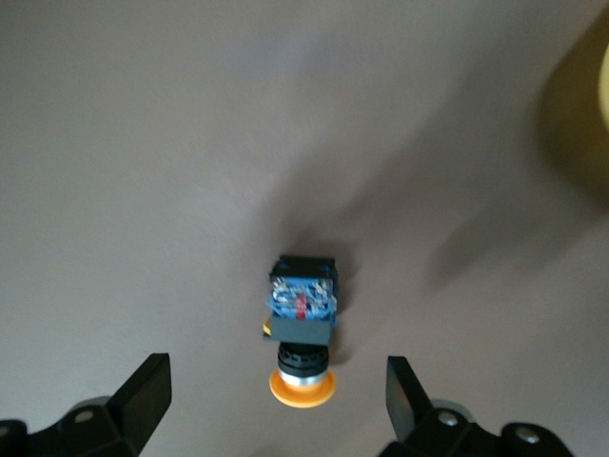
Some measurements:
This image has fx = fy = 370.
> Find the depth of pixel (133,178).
Around 8.2 inches
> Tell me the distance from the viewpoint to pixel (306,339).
Around 7.6 inches
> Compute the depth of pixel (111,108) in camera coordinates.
Around 7.7 inches
